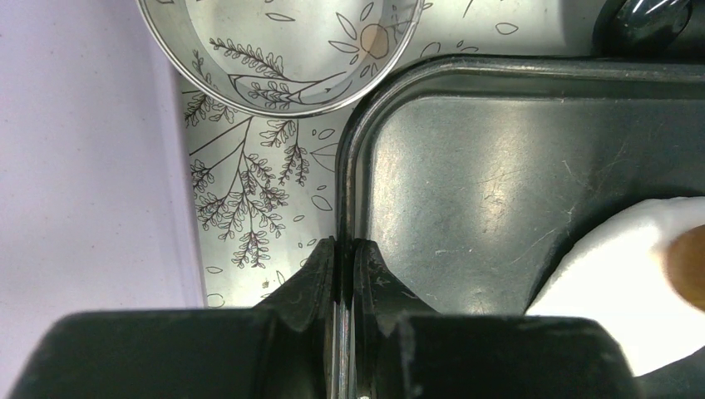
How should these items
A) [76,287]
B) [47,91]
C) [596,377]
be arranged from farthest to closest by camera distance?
[76,287]
[47,91]
[596,377]

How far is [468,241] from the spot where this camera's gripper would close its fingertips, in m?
0.057

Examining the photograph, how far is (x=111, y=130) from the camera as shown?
0.121 meters

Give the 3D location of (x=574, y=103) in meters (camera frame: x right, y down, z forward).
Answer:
(0.090, -0.041, 0.145)

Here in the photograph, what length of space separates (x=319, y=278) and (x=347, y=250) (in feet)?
0.097

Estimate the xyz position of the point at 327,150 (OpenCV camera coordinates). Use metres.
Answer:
(-0.011, -0.021, 0.139)

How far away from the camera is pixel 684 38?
0.395 feet

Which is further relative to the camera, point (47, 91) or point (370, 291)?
point (47, 91)

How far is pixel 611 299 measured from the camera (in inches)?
6.83

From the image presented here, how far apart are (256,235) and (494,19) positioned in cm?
12.4

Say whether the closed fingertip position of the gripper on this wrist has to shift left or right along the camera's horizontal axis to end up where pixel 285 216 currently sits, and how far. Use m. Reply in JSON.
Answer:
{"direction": "left", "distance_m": 0.026}

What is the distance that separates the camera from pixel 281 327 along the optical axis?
38 mm

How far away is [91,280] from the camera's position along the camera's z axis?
13.9 centimetres

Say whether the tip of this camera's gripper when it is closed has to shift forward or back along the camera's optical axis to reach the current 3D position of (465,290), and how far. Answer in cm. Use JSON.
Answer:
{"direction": "forward", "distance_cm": 2.5}

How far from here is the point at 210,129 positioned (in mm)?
129

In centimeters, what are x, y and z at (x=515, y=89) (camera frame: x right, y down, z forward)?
(6.3, -4.4, 13.8)

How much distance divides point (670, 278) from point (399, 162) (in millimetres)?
142

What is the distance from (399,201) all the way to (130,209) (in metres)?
0.104

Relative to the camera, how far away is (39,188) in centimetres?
12.4

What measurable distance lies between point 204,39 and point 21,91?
6.0 centimetres

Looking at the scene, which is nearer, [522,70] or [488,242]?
[522,70]

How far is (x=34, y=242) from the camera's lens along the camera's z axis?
0.130 metres

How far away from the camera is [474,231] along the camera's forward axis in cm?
16.2

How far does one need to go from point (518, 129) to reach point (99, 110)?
15.5 centimetres

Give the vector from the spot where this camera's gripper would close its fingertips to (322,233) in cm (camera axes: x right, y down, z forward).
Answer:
(-1.1, -0.6, 0.3)

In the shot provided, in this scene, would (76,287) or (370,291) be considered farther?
(76,287)

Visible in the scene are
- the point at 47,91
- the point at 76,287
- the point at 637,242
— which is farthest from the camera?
the point at 637,242
